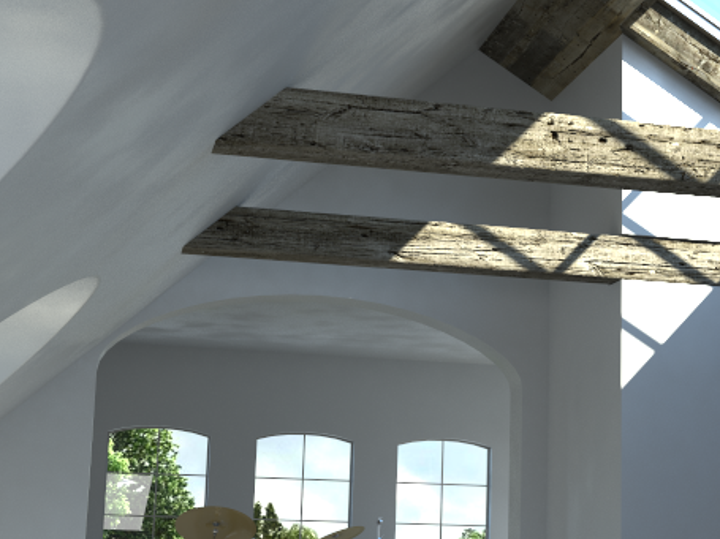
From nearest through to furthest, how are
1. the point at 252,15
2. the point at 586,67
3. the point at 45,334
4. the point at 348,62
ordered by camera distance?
1. the point at 252,15
2. the point at 348,62
3. the point at 45,334
4. the point at 586,67

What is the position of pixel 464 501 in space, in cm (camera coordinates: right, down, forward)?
(104, 231, 1382)

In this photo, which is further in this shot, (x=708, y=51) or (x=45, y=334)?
(x=708, y=51)

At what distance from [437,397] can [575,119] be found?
853 centimetres

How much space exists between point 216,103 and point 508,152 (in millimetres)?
1308

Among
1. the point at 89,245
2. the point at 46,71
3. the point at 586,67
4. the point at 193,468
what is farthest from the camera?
the point at 193,468

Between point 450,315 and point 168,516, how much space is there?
556 centimetres

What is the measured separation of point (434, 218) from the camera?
28.7 feet

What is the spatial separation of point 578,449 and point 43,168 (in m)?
4.90

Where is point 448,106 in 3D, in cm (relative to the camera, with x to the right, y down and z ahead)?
(35, -63, 545)

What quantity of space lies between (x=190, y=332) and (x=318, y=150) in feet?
24.2

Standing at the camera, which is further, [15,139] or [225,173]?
[225,173]

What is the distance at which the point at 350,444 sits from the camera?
45.0ft

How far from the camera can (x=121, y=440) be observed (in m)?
13.3

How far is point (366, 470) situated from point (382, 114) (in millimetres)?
8587

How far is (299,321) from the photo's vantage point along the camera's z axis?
1170 centimetres

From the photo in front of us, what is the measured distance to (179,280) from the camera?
8.35 m

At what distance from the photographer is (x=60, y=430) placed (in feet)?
26.6

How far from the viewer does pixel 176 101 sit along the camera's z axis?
426cm

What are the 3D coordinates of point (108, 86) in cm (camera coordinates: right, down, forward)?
(-63, -46, 358)

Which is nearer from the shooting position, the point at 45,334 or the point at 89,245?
the point at 89,245

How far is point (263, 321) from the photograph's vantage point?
38.6 ft

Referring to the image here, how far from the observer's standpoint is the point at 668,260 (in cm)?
764
